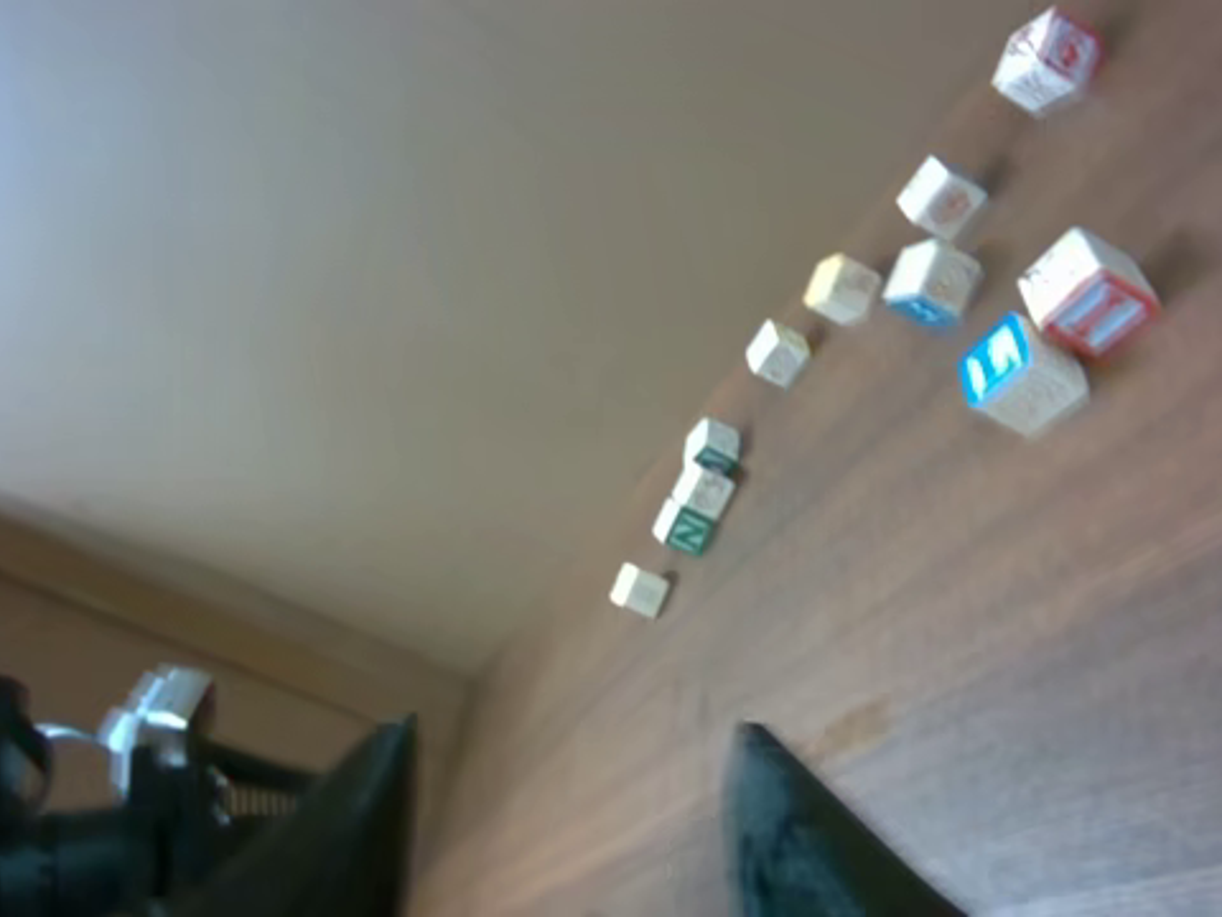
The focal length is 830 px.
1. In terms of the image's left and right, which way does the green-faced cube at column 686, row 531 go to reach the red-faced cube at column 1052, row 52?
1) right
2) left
1
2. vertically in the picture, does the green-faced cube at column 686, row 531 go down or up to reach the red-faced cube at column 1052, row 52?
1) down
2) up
2
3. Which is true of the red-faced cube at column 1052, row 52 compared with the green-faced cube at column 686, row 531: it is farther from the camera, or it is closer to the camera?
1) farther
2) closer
2
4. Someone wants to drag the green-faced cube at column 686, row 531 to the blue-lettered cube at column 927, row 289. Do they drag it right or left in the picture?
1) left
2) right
2
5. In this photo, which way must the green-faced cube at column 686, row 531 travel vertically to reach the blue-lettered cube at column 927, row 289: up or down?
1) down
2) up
2
